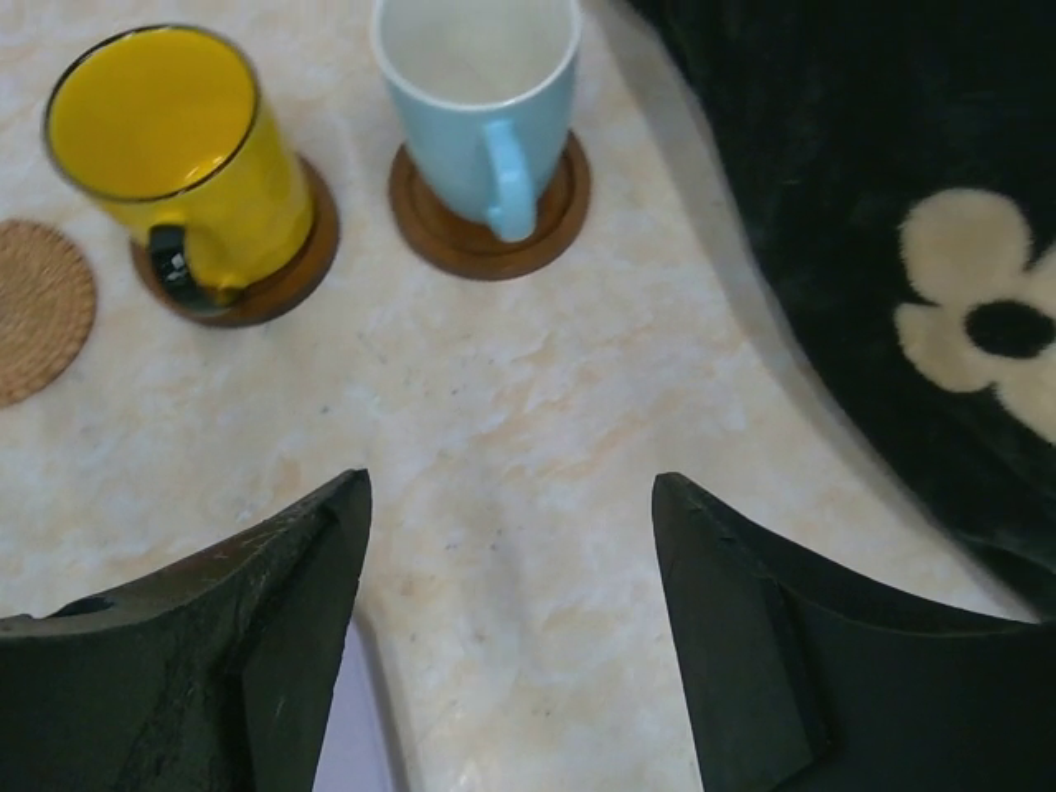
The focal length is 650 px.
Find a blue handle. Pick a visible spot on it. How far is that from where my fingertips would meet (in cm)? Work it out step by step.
Where the fingertips would meet: pixel (511, 489), depth: about 14.9 cm
Blue handle: pixel (512, 215), depth: about 24.7 cm
Forward = object depth - fingertip depth = 24.7 - 14.9 = 9.8 cm
Right of the fingertips: about -0.2 cm
Down from the fingertips: about -9.1 cm
Straight-line distance = sqrt(forward^2 + right^2 + down^2) = sqrt(9.8^2 + (-0.2)^2 + (-9.1)^2) = 13.4 cm
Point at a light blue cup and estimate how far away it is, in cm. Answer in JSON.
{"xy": [479, 73], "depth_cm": 31.5}
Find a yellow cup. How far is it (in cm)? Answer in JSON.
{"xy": [159, 119], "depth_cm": 30.3}
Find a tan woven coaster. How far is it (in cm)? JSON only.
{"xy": [45, 276], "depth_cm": 34.1}
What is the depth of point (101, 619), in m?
0.068
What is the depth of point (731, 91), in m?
0.299
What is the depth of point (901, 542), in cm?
30.0
